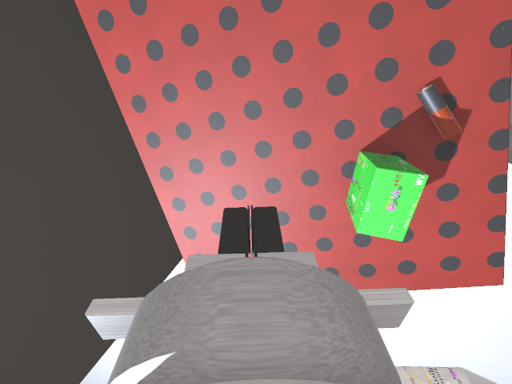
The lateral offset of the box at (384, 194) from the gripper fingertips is 14 cm to the right.
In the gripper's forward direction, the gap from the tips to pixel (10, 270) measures 14 cm.
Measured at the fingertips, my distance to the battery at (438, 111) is 28 cm.
